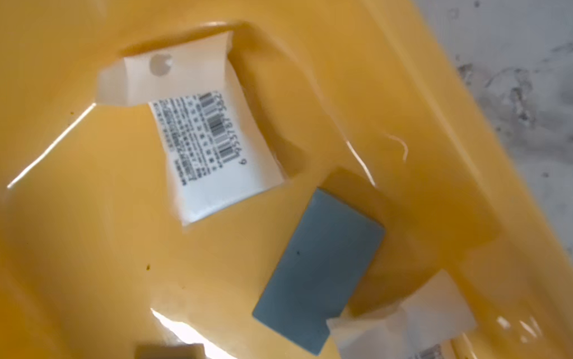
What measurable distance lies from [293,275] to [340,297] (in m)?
0.016

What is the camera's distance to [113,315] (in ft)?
0.456

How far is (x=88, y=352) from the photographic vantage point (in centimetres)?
14.2

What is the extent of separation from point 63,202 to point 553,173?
165mm

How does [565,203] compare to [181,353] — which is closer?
[565,203]

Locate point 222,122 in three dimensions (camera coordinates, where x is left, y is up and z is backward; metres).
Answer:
(0.020, 0.016, -0.117)

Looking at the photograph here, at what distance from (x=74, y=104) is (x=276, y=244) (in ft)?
0.267

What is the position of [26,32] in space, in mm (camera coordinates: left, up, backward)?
(65, 34, -98)

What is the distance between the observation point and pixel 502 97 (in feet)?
0.378

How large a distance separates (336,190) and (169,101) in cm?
5.9

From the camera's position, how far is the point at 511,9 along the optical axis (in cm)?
11.3

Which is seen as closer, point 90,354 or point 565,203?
point 565,203

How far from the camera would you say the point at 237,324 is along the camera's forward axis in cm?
13.1

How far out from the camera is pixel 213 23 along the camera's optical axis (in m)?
0.123

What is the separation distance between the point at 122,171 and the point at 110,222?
0.060ft

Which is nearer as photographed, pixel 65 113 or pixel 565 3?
pixel 565 3

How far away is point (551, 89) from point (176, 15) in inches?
4.58

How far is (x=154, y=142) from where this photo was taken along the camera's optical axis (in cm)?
13.2

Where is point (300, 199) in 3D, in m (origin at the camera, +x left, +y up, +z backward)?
(-0.005, -0.007, -0.125)

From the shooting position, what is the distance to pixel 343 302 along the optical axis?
0.116 m

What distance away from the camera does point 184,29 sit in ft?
0.405
